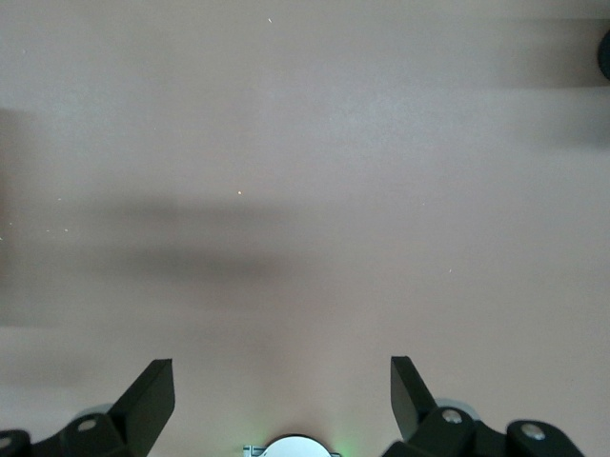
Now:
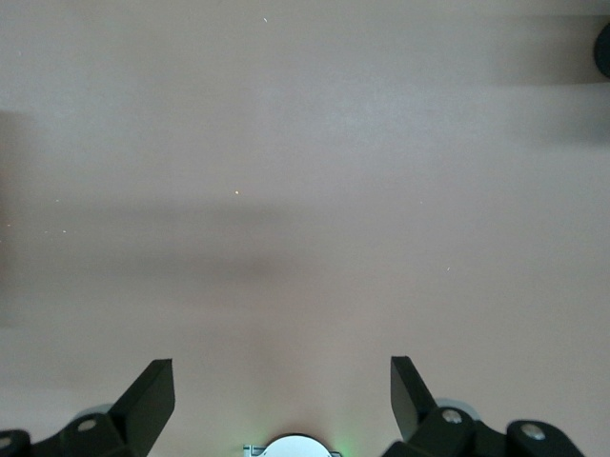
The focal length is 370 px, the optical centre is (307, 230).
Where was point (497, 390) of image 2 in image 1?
[497, 393]
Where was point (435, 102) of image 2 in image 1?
[438, 104]
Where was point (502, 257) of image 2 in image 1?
[504, 259]
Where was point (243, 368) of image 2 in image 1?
[244, 369]
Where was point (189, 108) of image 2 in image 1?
[192, 107]
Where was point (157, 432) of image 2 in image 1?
on the gripper
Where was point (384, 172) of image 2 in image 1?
[387, 174]
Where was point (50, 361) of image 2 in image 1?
[51, 360]
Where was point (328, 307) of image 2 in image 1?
[329, 309]
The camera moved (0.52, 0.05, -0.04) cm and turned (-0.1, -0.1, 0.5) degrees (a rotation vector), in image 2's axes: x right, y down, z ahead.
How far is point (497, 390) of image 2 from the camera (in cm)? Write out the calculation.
In image 1: (497, 393)
Lens distortion: small
With the camera's turn undone = (497, 393) rotated by (0.1, 0.1, -0.5) degrees = (499, 391)
Parallax in x = 499 - 497 = 2 px, too small to triangulate
Estimated depth: about 69.9 cm
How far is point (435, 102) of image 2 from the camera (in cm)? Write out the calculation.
In image 1: (438, 104)
Lens distortion: small
With the camera's turn undone = (438, 104) rotated by (0.1, 0.1, -0.5) degrees = (438, 102)
Parallax in x = 438 - 435 = 3 px, too small to triangulate
Estimated depth: about 59.1 cm
